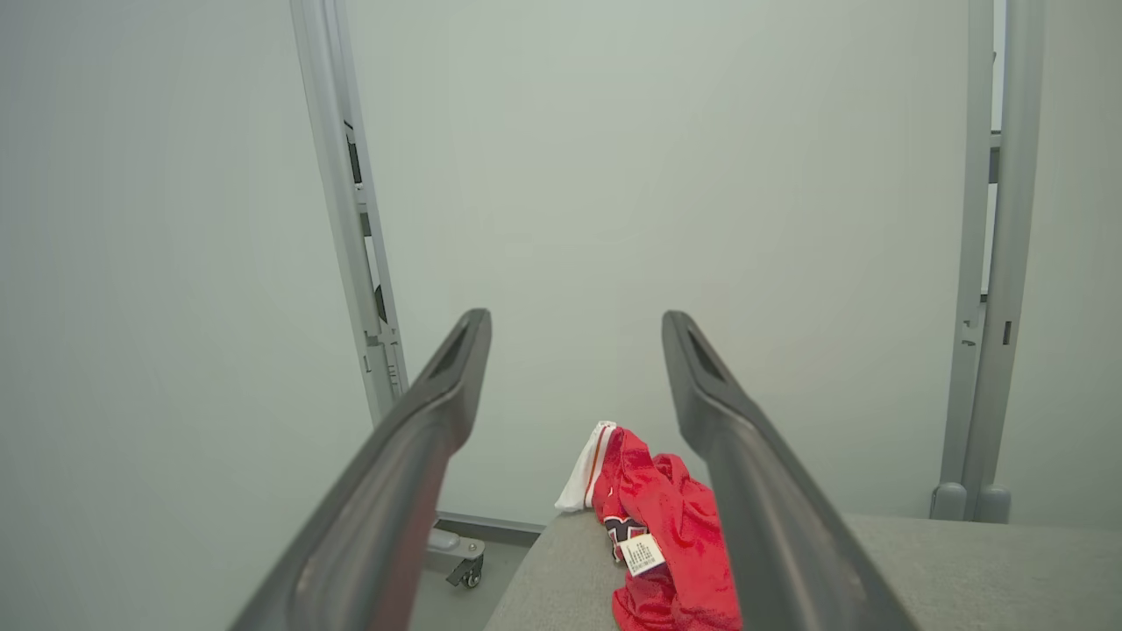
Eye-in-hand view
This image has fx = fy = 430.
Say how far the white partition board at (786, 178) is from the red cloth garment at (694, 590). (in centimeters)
Just about 54.8 cm.
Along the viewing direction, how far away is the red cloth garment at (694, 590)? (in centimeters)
I'd say 31.9 cm.
